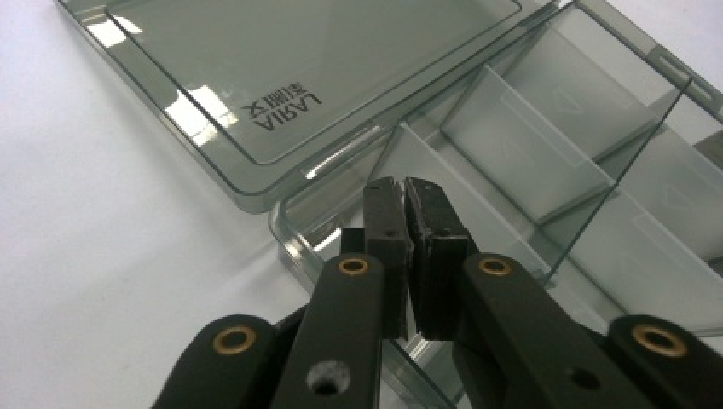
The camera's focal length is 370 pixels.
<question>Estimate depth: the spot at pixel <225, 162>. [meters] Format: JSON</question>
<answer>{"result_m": 0.140}</answer>
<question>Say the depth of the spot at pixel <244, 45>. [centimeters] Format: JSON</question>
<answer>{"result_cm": 16.9}</answer>
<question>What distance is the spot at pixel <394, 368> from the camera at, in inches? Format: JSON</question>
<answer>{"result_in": 3.2}</answer>
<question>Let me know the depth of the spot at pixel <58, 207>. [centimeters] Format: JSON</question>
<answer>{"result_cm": 12.2}</answer>
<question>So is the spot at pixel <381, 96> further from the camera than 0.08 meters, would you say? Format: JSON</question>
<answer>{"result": true}</answer>
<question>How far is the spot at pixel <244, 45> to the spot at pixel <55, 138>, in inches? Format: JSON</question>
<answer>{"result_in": 3.3}</answer>
